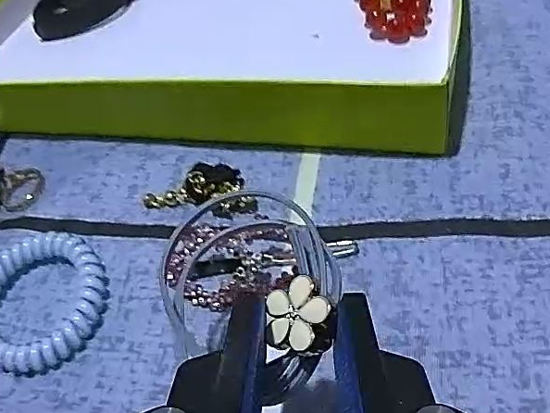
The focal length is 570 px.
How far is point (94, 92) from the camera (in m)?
0.22
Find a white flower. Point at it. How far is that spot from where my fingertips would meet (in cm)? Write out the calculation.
Where the fingertips would meet: at (299, 326), depth ≈ 12.9 cm
White flower: at (295, 309), depth ≈ 10.9 cm
Forward = object depth - fingertip depth = 10.9 - 12.9 = -2.0 cm
Right of the fingertips ≈ -0.1 cm
Down from the fingertips ≈ -0.9 cm
Straight-line distance = sqrt(forward^2 + right^2 + down^2) = sqrt((-2.0)^2 + (-0.1)^2 + (-0.9)^2) = 2.2 cm
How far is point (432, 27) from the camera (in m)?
0.25
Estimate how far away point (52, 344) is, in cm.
16.3
